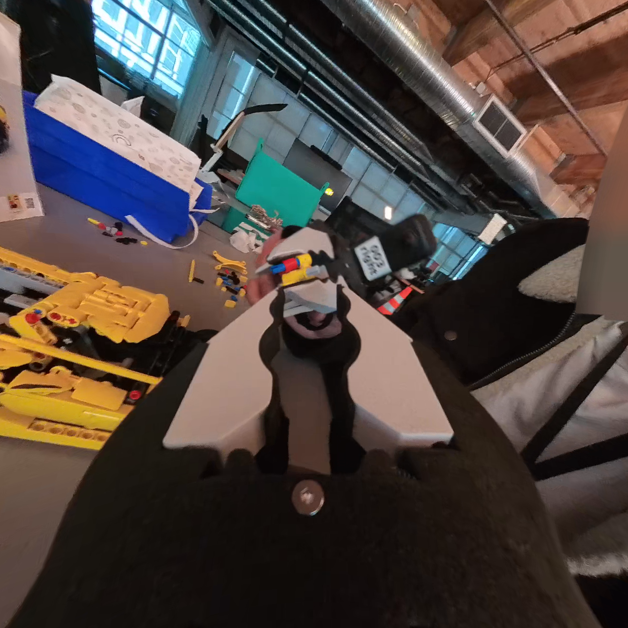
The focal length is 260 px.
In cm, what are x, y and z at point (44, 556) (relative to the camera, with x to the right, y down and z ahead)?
(-12.9, 11.6, 12.6)

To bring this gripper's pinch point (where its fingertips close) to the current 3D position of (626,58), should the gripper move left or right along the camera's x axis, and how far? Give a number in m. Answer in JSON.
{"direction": "right", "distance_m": 2.939}

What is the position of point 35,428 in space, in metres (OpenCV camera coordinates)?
(-0.162, 0.067, 0.154)

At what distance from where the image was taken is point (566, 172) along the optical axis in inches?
155.52

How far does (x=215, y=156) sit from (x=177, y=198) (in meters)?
1.215

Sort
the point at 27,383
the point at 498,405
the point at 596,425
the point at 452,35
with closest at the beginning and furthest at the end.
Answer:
the point at 27,383
the point at 596,425
the point at 498,405
the point at 452,35

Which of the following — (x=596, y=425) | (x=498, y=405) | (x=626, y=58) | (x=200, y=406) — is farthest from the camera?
(x=626, y=58)

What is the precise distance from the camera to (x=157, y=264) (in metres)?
0.404

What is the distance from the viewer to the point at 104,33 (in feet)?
14.293

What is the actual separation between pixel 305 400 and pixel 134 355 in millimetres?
193

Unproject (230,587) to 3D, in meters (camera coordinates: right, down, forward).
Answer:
(-0.013, 0.041, 0.040)

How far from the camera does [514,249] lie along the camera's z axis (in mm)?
374

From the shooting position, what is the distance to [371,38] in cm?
281.6

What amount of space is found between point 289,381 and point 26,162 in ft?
1.352

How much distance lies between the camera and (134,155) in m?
0.486

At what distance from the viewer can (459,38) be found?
3.075 meters

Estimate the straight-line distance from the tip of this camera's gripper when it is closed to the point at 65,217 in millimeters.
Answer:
430

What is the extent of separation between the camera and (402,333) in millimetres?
99

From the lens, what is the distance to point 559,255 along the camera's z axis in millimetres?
327

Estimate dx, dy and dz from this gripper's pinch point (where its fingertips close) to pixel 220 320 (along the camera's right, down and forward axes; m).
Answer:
(-0.132, 0.024, 0.220)

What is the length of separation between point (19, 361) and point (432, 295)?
473 mm

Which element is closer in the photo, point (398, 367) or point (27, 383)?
point (398, 367)

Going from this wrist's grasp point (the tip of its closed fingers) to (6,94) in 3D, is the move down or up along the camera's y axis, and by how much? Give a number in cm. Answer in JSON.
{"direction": "up", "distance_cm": 21.5}

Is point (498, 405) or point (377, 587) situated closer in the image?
point (377, 587)

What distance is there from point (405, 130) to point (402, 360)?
19.787 feet

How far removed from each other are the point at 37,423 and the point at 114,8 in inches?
288.26

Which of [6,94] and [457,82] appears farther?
[457,82]
